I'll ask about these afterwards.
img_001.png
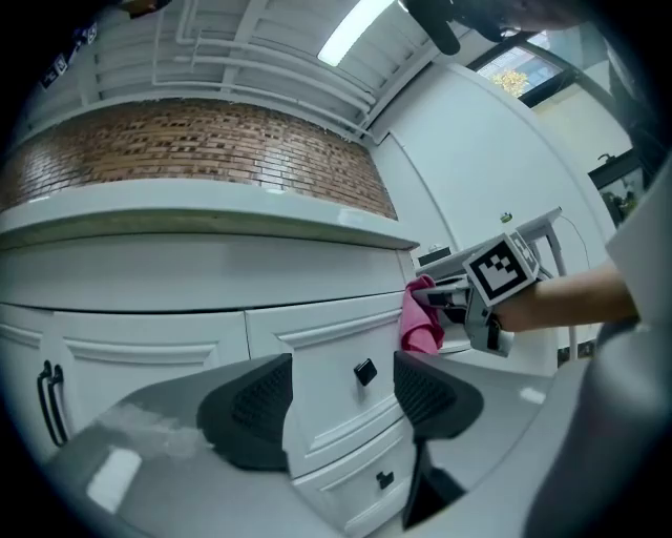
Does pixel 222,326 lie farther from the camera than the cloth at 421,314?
No
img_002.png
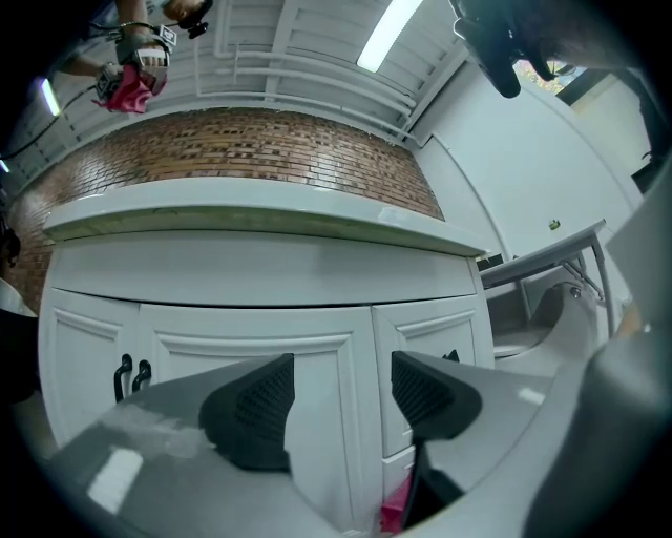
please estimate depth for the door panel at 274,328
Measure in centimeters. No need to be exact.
15 centimeters
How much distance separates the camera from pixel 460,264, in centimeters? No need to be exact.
31 centimeters
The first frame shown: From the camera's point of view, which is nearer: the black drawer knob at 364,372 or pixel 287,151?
The black drawer knob at 364,372
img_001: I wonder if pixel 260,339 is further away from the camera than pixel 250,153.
No
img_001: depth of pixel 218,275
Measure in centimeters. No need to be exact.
15 centimeters
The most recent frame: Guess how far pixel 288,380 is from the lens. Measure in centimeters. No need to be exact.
8 centimeters
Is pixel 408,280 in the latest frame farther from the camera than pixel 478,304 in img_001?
Yes
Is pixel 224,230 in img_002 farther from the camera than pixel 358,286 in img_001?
No
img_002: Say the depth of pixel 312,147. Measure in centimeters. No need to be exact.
100 centimeters
